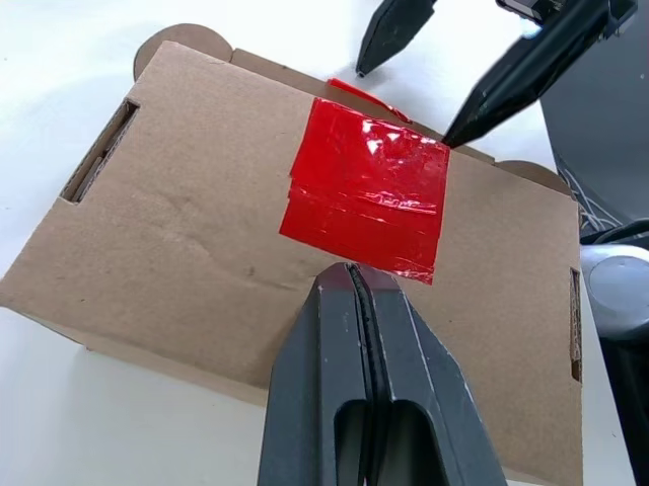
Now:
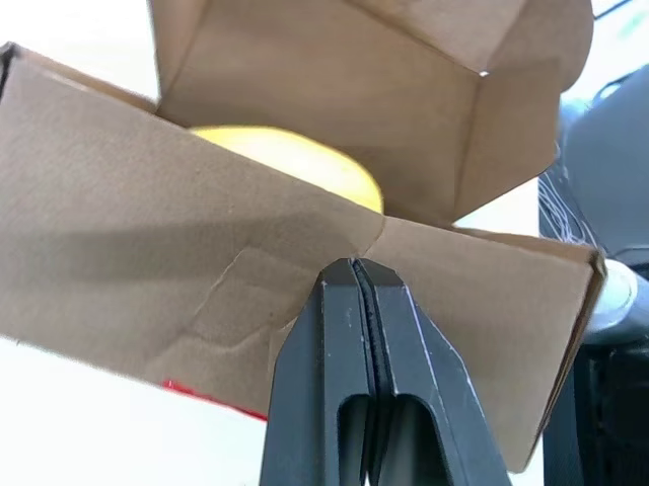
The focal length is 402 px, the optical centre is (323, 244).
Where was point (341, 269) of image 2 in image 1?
on the gripper
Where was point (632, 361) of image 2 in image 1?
out of view
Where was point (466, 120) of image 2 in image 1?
hidden
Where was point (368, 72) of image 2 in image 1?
hidden
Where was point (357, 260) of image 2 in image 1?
on the gripper
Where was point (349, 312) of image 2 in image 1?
on the gripper
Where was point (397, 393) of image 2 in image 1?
on the gripper
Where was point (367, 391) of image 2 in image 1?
on the gripper
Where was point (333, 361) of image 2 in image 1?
on the gripper
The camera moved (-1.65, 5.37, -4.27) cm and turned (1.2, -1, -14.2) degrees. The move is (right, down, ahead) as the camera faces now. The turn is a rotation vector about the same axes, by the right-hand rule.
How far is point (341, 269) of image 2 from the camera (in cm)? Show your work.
Same point in image 1: it moves with the camera, so can't triangulate
Depth ≈ 8.9 cm
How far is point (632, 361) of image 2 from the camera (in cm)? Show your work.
Same point in image 1: out of view, so can't triangulate
Depth ≈ 35.1 cm
